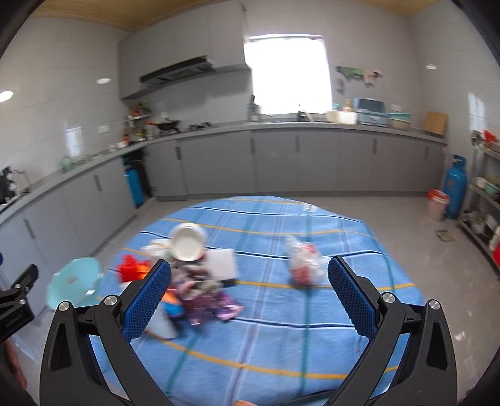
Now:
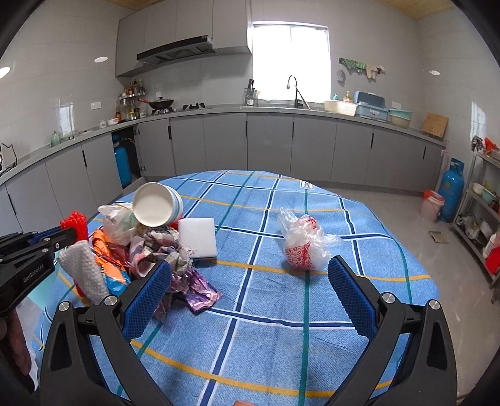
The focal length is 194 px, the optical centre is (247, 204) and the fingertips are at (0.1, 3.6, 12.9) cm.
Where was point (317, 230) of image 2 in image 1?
[314, 254]
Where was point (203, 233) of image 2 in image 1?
[226, 261]
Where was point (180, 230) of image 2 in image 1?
[208, 260]
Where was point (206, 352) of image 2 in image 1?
[234, 349]
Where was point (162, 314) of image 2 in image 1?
[199, 325]
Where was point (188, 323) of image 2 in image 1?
[219, 329]
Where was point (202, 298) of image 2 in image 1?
[227, 310]
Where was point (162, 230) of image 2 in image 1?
[195, 262]
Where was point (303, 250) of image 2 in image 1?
[303, 271]
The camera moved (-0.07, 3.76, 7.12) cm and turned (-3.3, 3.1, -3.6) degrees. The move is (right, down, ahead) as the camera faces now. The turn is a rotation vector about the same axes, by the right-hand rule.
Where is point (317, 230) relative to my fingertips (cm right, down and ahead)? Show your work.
Same point in image 1: (314, 254)
Lens distortion: too large to triangulate
Depth ~ 22.8 cm
Right of the camera ~ 8.6 cm
Down from the camera ~ 3.2 cm
Offset = (right, down, depth) - fingertips = (8.6, 3.2, 22.8) - (0.1, 3.6, 12.9) = (8.5, -0.4, 9.9) cm
Between the fingers? no
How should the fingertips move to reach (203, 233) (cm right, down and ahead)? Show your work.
Same point in image 1: (226, 261)
Lens distortion: too large to triangulate
Depth ~ 27.1 cm
Right of the camera ~ -6.3 cm
Down from the camera ~ 4.2 cm
Offset = (right, down, depth) - fingertips = (-6.3, 4.2, 27.1) - (0.1, 3.6, 12.9) = (-6.4, 0.6, 14.2) cm
Between the fingers? no
